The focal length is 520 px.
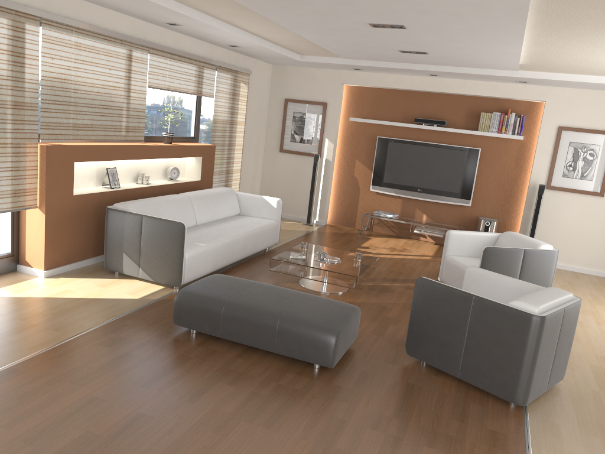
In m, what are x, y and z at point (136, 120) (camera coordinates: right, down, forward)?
(-1.82, -1.17, 5.73)

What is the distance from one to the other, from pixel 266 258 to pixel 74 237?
7.14ft

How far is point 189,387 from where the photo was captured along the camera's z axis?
126 inches

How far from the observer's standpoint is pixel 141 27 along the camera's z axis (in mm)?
5579

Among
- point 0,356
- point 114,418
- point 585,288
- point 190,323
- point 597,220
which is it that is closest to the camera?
point 114,418

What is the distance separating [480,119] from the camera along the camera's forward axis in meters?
7.71

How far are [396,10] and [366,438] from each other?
289 cm

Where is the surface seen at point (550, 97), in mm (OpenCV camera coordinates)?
(3453, -1802, 7282)

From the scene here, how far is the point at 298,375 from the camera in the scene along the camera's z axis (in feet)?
11.5

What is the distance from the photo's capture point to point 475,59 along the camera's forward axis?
221 inches

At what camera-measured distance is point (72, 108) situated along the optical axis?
487cm

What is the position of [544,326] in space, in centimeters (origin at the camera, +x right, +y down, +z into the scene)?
(149, 61, 323)

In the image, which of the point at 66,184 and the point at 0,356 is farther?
the point at 66,184

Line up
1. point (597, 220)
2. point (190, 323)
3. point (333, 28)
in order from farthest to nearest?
point (597, 220) > point (333, 28) > point (190, 323)

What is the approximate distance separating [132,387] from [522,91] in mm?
6593

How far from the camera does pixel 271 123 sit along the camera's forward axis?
884cm

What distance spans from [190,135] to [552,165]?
16.7ft

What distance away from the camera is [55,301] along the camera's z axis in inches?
168

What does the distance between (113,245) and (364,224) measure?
474cm

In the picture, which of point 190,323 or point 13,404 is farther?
point 190,323

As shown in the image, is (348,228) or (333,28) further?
(348,228)

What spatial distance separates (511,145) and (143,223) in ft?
18.3

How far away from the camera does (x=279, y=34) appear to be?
599cm
